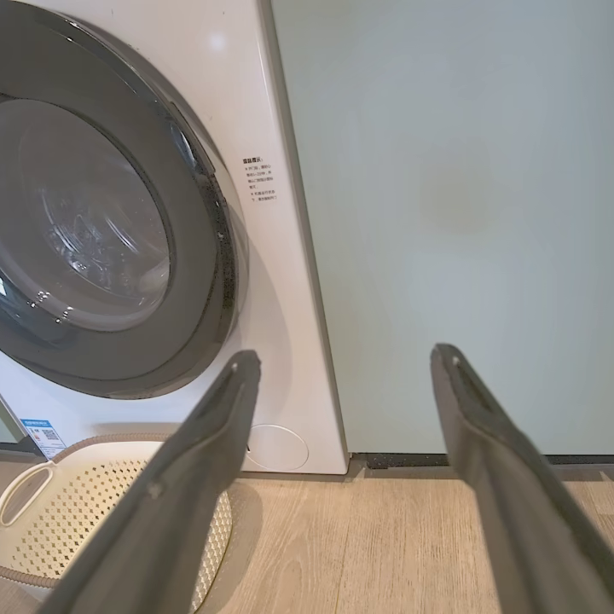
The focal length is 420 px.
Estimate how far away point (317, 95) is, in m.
0.412
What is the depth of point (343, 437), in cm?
65.7
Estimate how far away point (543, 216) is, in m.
0.444
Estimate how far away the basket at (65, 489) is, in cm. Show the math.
Actual span ≈ 22.9 cm
Endpoints: (0, 576), (106, 436)
Span in the image = √((106 - 0)² + (576 - 436)²) = 176 px
Depth = focal length · actual span / span in the image = 420 · 22.9 / 176 = 54.6 cm
